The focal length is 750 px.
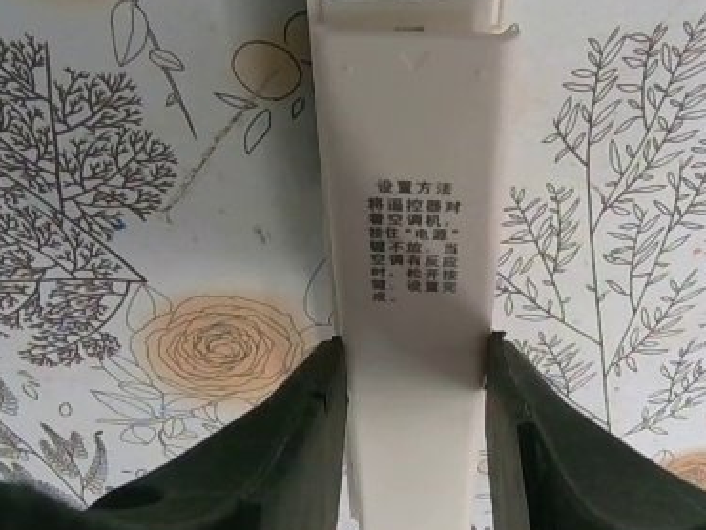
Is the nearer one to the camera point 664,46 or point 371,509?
point 664,46

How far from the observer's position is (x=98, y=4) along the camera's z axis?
0.127 meters

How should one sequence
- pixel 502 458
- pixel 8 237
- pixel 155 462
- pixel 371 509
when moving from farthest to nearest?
pixel 155 462 > pixel 371 509 > pixel 8 237 > pixel 502 458

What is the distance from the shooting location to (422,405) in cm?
15.7

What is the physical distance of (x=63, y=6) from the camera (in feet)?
0.418

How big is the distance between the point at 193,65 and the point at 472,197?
0.055 metres

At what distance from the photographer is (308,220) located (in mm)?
161

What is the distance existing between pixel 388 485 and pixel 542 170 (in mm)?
82

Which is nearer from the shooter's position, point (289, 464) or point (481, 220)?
point (289, 464)

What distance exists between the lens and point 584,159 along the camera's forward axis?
0.508 feet

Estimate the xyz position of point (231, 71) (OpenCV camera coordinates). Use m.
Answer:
(-0.021, -0.035, 0.137)

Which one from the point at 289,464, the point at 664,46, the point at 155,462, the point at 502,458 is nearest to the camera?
the point at 289,464

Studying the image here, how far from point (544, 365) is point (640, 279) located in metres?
0.037

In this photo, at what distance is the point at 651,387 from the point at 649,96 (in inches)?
4.00

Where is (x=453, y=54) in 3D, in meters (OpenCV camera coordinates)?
(0.014, -0.030, 0.105)

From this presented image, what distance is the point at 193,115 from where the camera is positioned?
0.468 ft

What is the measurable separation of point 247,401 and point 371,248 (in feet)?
0.292

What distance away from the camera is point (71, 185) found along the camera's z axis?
15.2cm

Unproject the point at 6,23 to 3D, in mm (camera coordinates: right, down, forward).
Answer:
(-57, -40, 129)

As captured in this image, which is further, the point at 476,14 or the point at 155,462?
the point at 155,462

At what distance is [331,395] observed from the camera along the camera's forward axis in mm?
116

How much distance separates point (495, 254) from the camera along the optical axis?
130mm
